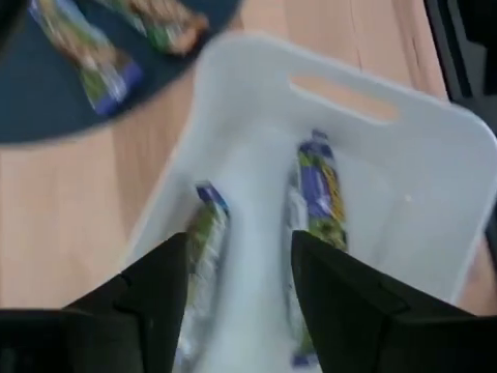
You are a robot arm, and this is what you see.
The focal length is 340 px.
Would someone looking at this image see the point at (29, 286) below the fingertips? yes
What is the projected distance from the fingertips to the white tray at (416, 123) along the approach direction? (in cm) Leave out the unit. 7.8
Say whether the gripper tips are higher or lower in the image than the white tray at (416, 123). lower
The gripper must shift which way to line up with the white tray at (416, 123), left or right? right
